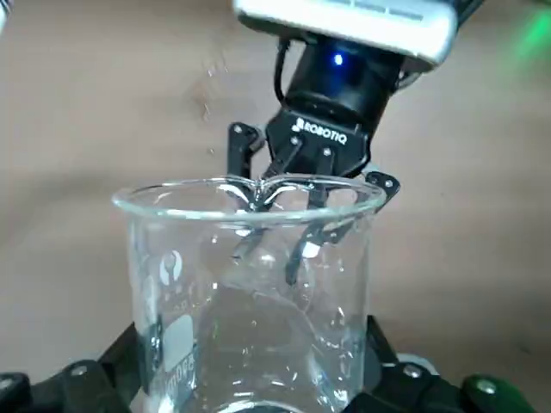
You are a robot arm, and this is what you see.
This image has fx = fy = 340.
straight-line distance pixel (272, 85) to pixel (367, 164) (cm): 31.1
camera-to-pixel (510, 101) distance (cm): 52.9
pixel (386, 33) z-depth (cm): 17.7
